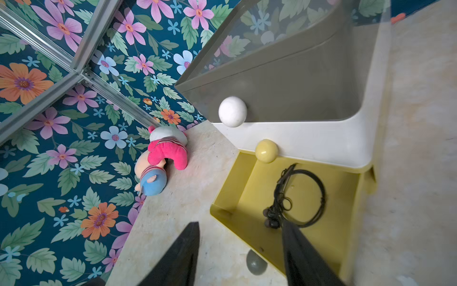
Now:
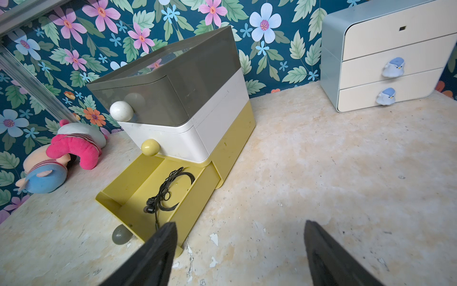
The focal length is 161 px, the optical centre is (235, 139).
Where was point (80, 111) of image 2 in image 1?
[158, 114]
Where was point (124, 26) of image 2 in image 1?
[179, 4]
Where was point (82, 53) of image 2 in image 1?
[148, 55]
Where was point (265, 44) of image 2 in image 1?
out of view
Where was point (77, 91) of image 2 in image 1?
[152, 95]
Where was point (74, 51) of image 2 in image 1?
[141, 56]
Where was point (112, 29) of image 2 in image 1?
[168, 14]
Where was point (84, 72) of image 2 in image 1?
[153, 75]
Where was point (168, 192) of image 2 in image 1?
[285, 199]
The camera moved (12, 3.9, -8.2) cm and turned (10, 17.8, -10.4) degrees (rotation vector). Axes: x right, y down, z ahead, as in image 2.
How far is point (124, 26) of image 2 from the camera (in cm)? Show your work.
Same point in image 1: (179, 4)
Lens distortion: small, but non-square pixels can throw off triangulation
Depth ≈ 47.5 cm
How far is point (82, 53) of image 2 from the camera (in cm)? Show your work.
Same point in image 1: (148, 55)
Lens distortion: small, but non-square pixels can throw off triangulation
Depth ≈ 52.9 cm
